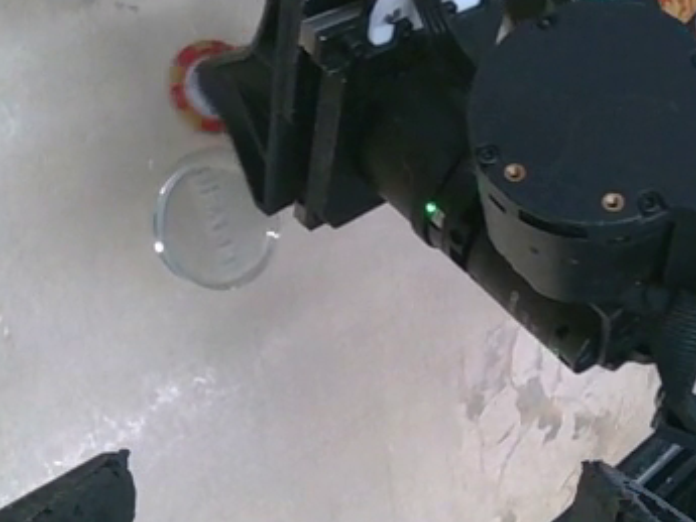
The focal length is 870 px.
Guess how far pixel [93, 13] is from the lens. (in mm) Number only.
357

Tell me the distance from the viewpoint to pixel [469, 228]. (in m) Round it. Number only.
0.26

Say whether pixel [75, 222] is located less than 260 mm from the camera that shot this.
no

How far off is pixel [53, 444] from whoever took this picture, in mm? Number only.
353

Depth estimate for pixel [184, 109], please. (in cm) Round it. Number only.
38

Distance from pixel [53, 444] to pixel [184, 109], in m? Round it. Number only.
0.15

